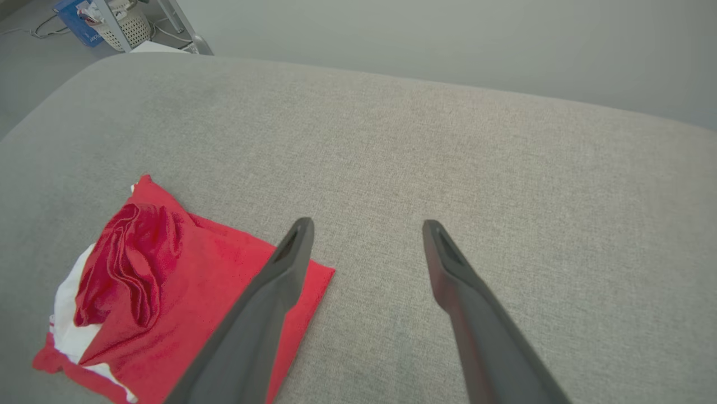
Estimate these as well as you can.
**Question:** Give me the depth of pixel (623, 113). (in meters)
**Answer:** 0.316 meters

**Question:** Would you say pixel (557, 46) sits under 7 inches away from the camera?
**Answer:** no

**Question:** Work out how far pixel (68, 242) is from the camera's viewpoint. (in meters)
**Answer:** 0.289 meters

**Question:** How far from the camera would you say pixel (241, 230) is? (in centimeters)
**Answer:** 26.4 centimeters

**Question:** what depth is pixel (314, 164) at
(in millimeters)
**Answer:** 295 millimeters

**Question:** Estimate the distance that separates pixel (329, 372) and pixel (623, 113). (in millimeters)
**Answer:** 423 millimeters

